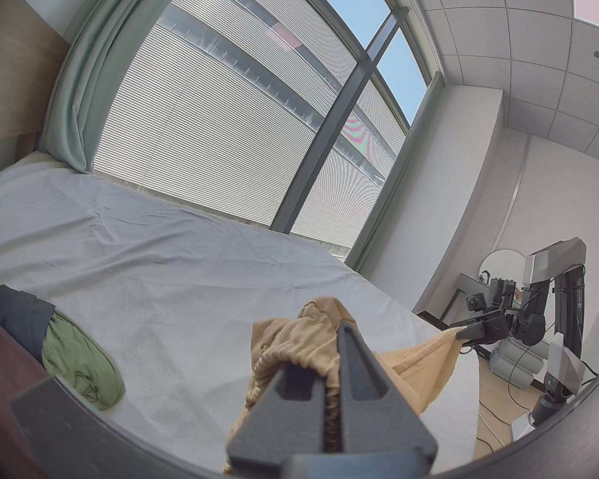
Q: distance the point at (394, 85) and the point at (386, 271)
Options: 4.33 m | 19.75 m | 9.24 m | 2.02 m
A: 2.02 m
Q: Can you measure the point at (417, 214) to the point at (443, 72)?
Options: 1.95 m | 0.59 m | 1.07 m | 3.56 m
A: 1.95 m
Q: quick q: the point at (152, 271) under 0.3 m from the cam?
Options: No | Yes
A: No
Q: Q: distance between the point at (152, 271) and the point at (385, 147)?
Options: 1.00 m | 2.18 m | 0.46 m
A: 2.18 m
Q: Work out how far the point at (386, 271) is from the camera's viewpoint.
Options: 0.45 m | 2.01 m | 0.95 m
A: 2.01 m
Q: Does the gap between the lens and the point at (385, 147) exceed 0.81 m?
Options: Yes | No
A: Yes
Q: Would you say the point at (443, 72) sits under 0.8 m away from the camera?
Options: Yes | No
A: No
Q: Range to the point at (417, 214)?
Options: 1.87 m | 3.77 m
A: 1.87 m
